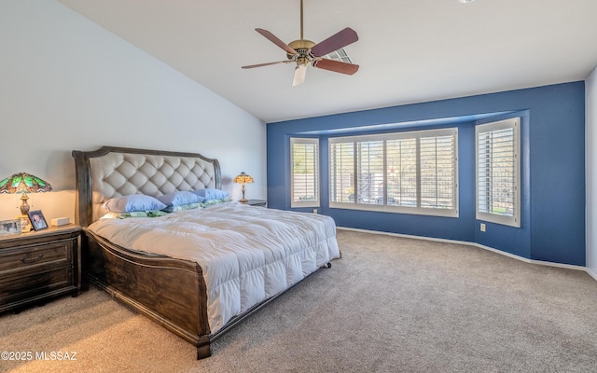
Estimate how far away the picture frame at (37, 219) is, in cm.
277.7
